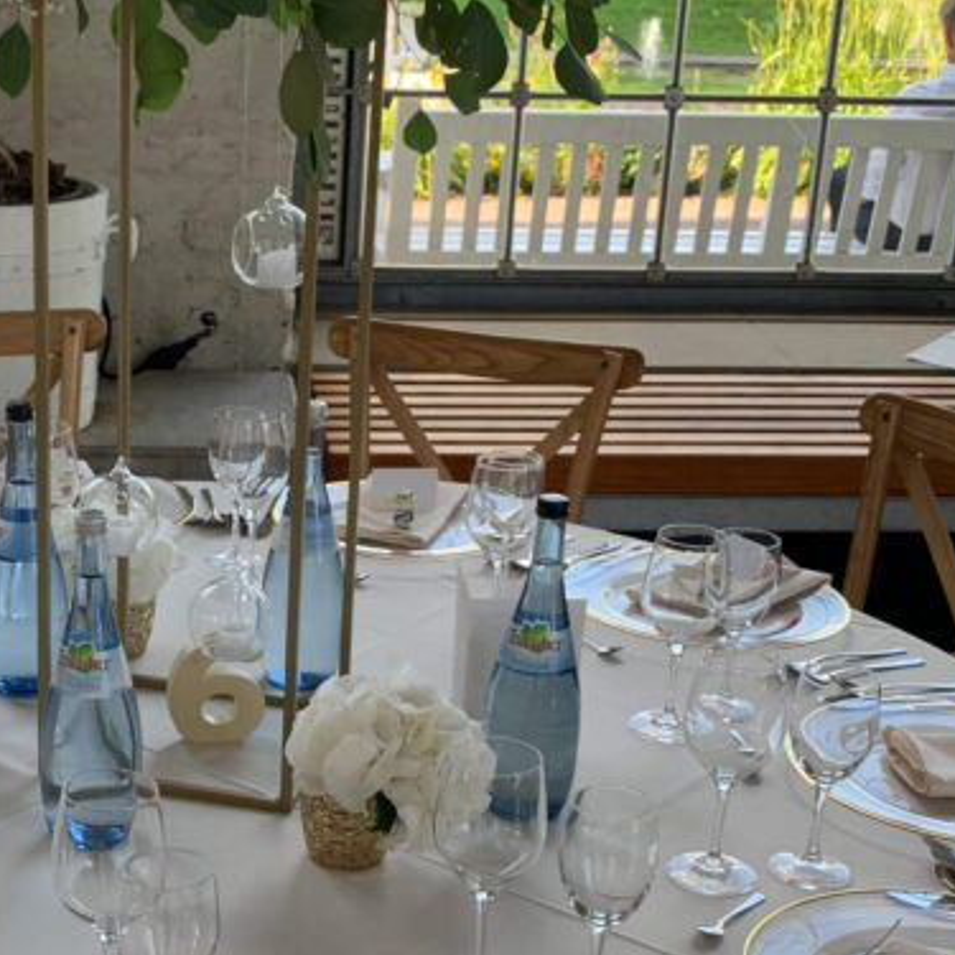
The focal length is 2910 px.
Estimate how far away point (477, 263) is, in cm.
538.1
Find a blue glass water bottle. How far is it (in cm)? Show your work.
Position in the image: (541, 660)
Edge pixels: (543, 492), (548, 813)
Size in pixels = √((548 − 543)² + (813 − 492)²) = 321 px
True size ≈ 26.0 cm
Depth = focal length × true size ÷ size in pixels = 2910 × 26.0 ÷ 321 = 235.7 cm
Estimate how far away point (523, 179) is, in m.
5.38
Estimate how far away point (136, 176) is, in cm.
475.2
